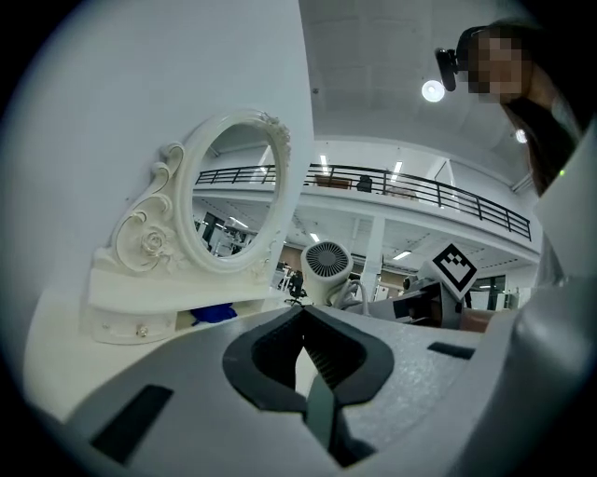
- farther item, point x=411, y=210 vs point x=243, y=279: point x=411, y=210
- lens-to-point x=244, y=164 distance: 4.12 m
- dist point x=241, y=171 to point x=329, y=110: 3.31 m
